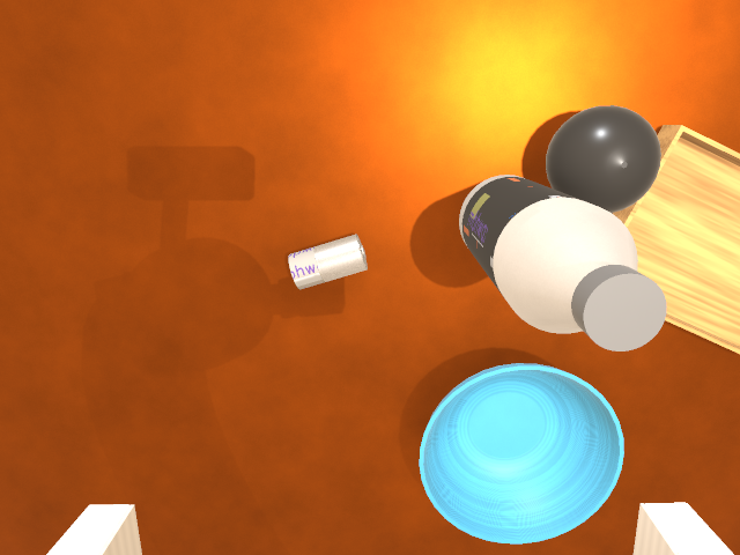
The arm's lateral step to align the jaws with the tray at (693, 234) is 8.6 in right.
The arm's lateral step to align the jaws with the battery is 1.4 in left.
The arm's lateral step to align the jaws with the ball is 5.0 in right.
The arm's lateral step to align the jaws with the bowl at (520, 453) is 4.4 in right.
